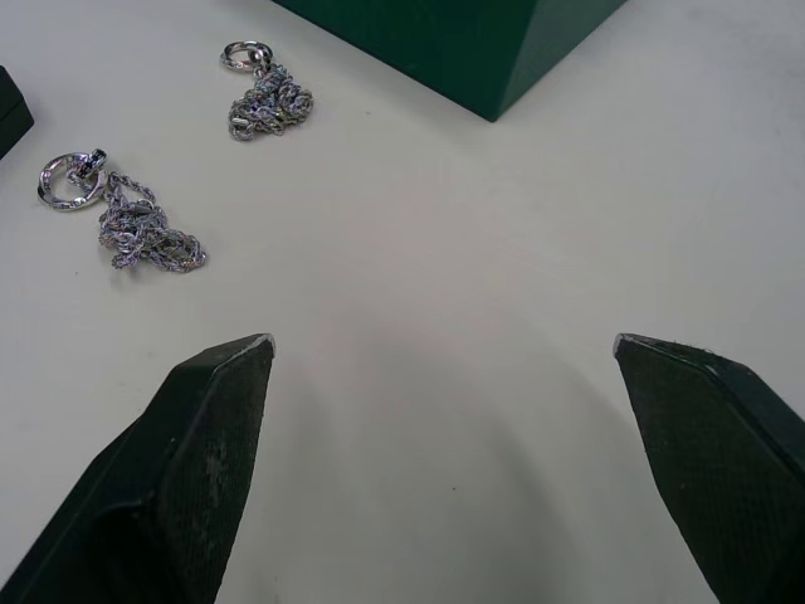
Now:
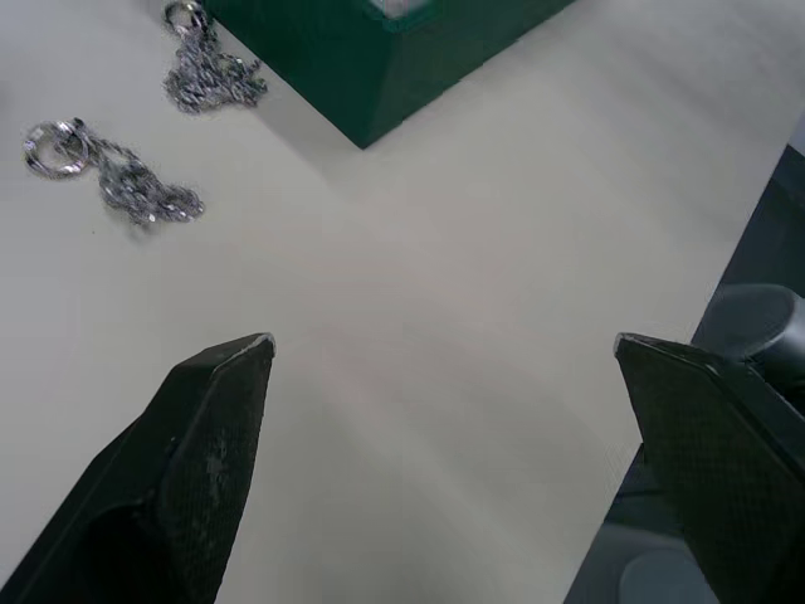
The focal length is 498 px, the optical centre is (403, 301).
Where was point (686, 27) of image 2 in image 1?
out of view
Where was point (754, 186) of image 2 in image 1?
out of view
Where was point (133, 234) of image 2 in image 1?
[118, 279]
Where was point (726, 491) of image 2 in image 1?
on the gripper
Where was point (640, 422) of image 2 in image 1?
on the gripper
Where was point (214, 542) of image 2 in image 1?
on the gripper
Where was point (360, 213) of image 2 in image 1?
[398, 284]
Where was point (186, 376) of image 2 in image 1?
on the gripper
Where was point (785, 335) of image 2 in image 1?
out of view
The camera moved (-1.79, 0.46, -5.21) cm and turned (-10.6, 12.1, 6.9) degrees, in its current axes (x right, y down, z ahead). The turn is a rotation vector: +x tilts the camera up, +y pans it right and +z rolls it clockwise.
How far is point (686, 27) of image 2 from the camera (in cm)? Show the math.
Match in image 1: out of view, so can't triangulate
Depth by eye ≈ 31.0 cm
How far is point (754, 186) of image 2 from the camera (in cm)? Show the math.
Match in image 1: out of view, so can't triangulate
Depth by eye ≈ 25.9 cm
